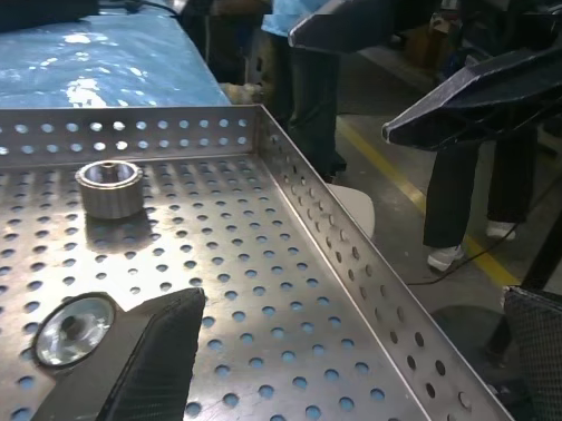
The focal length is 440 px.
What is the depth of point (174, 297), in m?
0.091
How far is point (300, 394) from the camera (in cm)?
18.9
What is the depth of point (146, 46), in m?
0.599
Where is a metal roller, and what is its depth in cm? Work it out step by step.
Location: (110, 183)
Endpoints: (81, 191), (142, 188)
Span in the image = √((142 − 81)² + (191 − 188)²) = 61 px
Actual span ≈ 3.6 cm
Depth = focal length × actual span / span in the image = 440 × 3.6 / 61 = 26.0 cm
